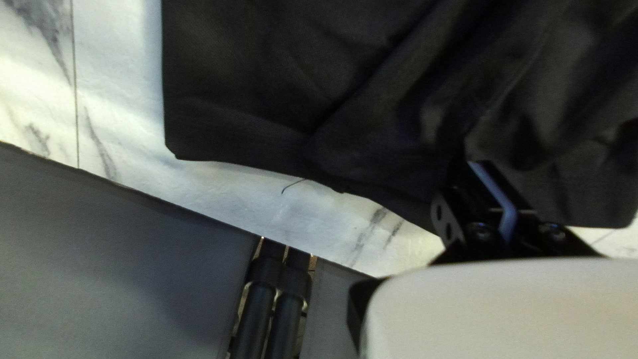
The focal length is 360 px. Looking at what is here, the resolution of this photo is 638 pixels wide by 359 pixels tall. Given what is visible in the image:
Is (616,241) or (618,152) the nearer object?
(618,152)

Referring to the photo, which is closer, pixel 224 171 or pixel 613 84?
pixel 613 84

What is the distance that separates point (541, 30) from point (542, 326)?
4.20 inches

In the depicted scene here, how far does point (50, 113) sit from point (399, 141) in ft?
0.630

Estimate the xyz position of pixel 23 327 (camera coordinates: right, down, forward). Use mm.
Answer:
(-157, 73, 192)

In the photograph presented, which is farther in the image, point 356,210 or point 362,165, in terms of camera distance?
point 356,210

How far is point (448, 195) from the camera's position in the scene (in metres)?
0.142

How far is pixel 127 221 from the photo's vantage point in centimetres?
24.1

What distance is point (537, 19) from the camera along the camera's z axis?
0.125 meters

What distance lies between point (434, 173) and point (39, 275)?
0.225 m

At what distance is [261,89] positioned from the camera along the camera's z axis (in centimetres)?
16.5

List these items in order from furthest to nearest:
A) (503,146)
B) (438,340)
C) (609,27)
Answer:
(503,146) > (609,27) > (438,340)

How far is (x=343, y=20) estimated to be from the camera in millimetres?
141

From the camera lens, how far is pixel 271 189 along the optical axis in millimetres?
224

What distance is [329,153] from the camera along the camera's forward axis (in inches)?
6.71

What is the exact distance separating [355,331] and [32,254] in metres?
0.213

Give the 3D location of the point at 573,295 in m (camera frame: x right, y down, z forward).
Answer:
(0.052, 0.022, 0.074)

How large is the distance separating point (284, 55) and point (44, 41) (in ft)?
0.391

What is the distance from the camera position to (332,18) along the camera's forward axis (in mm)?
141

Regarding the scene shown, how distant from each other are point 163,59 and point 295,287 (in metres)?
0.173

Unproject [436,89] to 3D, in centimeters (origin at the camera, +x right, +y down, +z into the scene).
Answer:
(4.7, -4.0, 14.8)

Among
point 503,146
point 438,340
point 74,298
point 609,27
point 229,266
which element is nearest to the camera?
point 438,340

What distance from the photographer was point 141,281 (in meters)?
0.225
